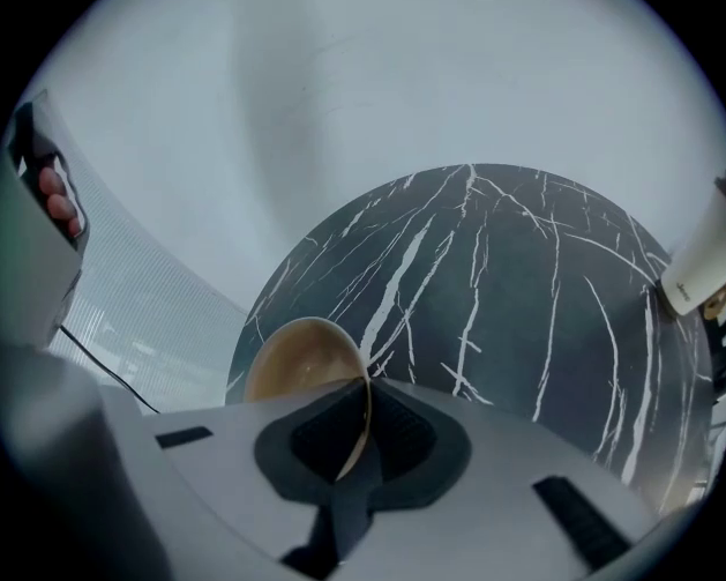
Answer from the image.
What's the z-distance of pixel (282,251) from the camera? (in cm) In camera coordinates, pixel (282,251) has a depth of 67.2 cm.
How far into the scene is pixel (525,303), counting from the camera? (in cm) Pixel (525,303) sits 14.0 cm from the camera.
Next: pixel (239,275) or pixel (421,192), which is closer to the camera? Of pixel (239,275) and pixel (421,192), the shallower in depth is pixel (421,192).
How far is pixel (410,178) from me, looking through this camera? (in cm) Relative to the camera, pixel (410,178) sits at a depth of 37.1 cm.
Along the viewing direction, how far away is pixel (378,178)? (in cm) The distance from the camera to pixel (378,178) is 40.9 cm.
Can you tell how far pixel (259,314) is from the camera? (in cm) The estimated depth of pixel (259,314) from the camera is 28.4 cm.
